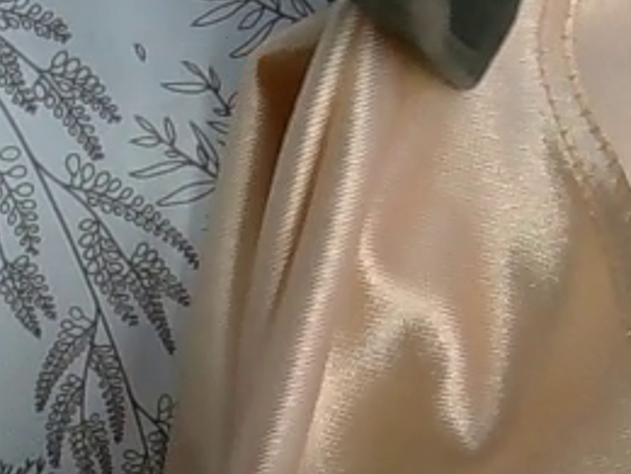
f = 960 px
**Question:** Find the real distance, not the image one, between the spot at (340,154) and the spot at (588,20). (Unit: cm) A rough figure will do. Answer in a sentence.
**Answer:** Going straight from the spot at (340,154) to the spot at (588,20) covers 5 centimetres.

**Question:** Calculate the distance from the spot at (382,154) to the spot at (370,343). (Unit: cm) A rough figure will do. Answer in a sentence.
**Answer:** As the crow flies, the spot at (382,154) to the spot at (370,343) is 3 centimetres.

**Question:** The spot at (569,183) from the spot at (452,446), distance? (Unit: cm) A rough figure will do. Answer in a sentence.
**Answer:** The distance separating the spot at (569,183) and the spot at (452,446) is roughly 5 centimetres.

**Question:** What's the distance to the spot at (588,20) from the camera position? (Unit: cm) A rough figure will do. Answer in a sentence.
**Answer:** Along the camera's viewing axis, the spot at (588,20) is 17 centimetres out.

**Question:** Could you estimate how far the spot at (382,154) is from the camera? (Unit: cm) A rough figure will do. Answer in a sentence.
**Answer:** The depth of the spot at (382,154) is 15 centimetres.

